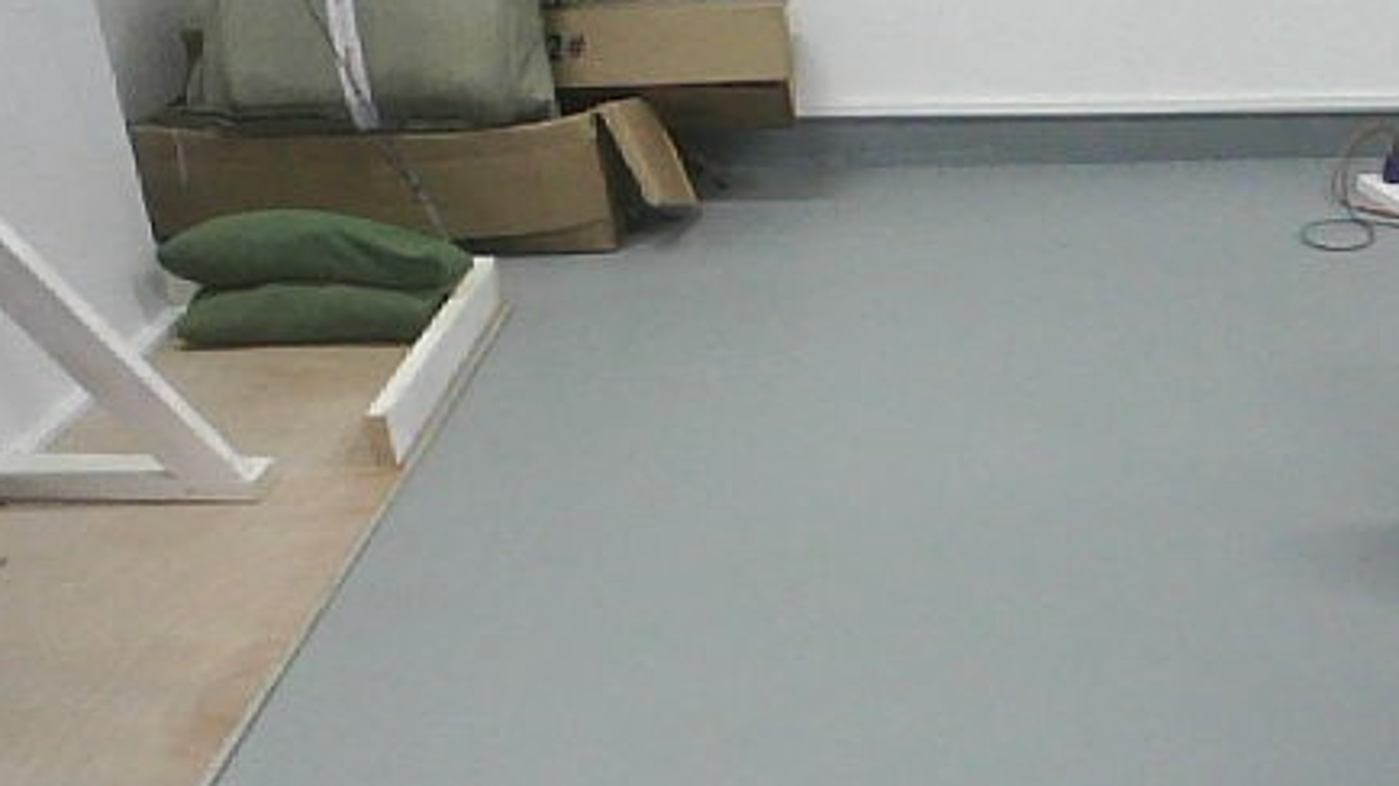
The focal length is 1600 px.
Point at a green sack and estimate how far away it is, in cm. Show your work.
Position in the image: (262, 243)
Endpoints: (159, 248), (465, 252)
Apparent size = sqrt((465 - 159)**2 + (252 - 248)**2) = 306 px
Real size ~ 48.5 cm
Distance = focal length * real size / apparent size = 1600 * 48.5 / 306 = 253.6 cm
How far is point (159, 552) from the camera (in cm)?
206.2
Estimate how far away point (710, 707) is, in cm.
175.7
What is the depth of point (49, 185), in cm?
239.3
